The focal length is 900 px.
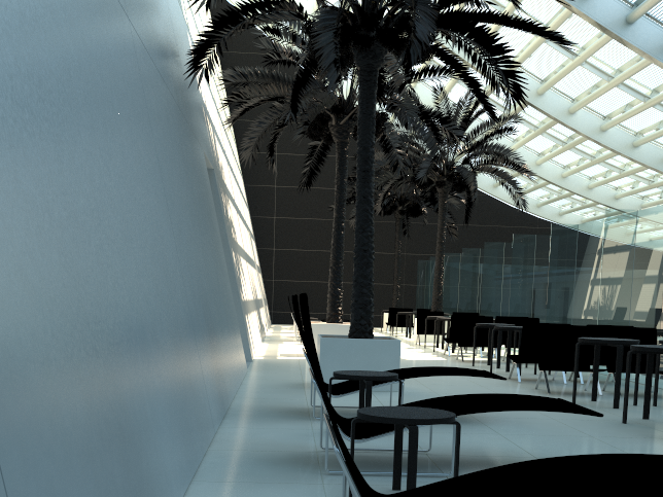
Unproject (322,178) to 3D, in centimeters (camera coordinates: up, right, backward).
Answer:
(269, -35, -3649)

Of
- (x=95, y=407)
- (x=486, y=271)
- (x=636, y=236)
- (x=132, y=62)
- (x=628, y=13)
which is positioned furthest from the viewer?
(x=486, y=271)

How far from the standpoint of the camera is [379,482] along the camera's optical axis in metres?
5.46

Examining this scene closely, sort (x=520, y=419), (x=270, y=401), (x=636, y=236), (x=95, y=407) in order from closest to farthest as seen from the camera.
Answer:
(x=95, y=407)
(x=520, y=419)
(x=270, y=401)
(x=636, y=236)

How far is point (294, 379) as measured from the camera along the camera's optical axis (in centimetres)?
1233

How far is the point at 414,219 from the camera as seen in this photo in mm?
36584

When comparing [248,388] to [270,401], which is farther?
[248,388]

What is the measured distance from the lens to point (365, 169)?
11.7 metres

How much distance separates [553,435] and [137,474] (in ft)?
16.0

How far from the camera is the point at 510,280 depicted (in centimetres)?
2186

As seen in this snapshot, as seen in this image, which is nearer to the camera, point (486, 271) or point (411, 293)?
point (486, 271)

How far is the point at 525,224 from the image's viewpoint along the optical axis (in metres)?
36.8

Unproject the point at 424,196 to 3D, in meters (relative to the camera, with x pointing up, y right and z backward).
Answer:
(1.80, 3.29, -32.50)

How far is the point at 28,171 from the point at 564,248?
584 inches

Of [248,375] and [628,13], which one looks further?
[628,13]

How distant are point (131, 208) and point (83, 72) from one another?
0.87 meters

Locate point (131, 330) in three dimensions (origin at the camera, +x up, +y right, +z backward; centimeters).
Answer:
(-40, -98, -440)

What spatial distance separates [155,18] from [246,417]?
4374mm

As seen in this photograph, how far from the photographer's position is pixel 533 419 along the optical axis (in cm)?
880

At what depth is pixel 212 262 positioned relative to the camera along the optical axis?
10.8m

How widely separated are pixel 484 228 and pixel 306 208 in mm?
7194

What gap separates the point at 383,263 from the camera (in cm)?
3643

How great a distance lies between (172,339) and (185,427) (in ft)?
2.00
